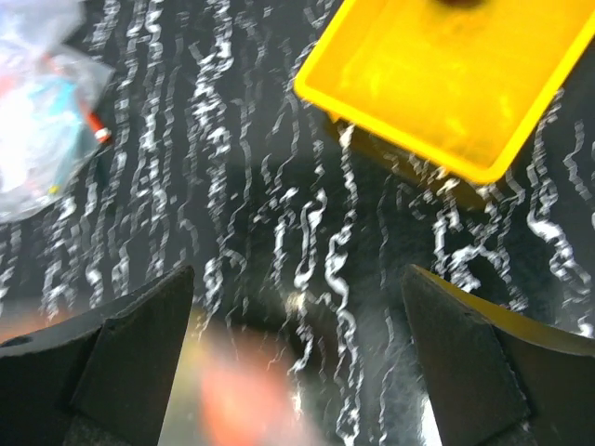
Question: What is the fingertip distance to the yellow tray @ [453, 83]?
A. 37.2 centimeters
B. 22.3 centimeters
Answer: A

